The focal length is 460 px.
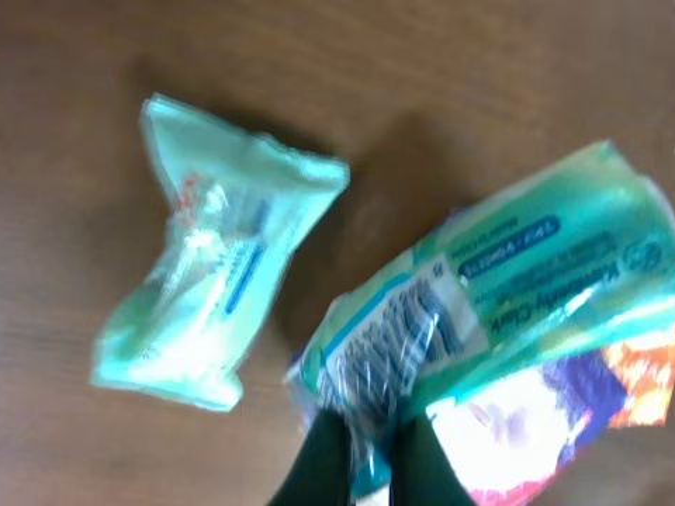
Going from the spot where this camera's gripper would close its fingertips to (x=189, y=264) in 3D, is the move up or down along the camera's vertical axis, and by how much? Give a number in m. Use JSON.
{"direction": "up", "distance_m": 0.029}

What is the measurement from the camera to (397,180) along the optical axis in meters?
0.231

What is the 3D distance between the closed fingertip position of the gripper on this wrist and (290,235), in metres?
0.111

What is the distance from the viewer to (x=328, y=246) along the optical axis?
233 millimetres

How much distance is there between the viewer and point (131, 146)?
0.690 ft

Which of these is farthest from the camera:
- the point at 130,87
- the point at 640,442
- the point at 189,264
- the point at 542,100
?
the point at 640,442

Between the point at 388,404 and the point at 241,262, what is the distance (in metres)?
0.114

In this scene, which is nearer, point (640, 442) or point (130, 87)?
point (130, 87)

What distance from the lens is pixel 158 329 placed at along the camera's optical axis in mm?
181

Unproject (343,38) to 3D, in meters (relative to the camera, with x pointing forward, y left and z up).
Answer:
(0.213, -0.003, 0.100)

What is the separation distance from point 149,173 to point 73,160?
31 mm

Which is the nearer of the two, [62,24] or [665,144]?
[62,24]

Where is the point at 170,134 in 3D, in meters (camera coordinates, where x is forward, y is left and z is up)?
(0.196, 0.069, 0.050)

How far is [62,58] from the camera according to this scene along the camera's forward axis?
0.199 m

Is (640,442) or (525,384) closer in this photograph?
(525,384)

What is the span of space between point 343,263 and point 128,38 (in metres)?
0.138

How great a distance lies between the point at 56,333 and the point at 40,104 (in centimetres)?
10.3

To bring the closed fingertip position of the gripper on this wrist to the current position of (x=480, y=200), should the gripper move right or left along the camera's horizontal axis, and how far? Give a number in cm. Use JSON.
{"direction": "right", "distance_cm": 7.0}

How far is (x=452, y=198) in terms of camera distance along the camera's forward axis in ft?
0.778

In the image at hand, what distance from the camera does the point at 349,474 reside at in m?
0.062

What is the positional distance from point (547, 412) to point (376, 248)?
11.3 centimetres

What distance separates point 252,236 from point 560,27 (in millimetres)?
189

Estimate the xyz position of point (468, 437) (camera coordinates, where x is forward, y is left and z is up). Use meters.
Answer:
(0.192, -0.057, -0.080)

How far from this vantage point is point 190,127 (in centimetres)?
20.1

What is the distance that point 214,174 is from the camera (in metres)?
0.185

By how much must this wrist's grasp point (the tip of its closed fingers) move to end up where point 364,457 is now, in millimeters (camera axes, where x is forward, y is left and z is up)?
(-28, 3, 4)

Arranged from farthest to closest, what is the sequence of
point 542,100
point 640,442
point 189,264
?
point 640,442
point 542,100
point 189,264
